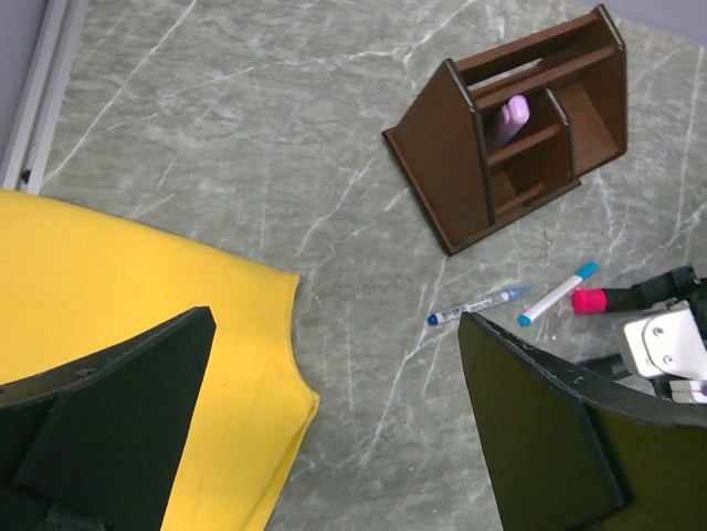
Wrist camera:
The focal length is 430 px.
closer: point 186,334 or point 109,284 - Point 186,334
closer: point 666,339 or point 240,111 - Point 666,339
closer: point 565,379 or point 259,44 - Point 565,379
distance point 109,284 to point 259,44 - 11.0 in
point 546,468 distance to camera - 3.3 in
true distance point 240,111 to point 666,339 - 16.0 in
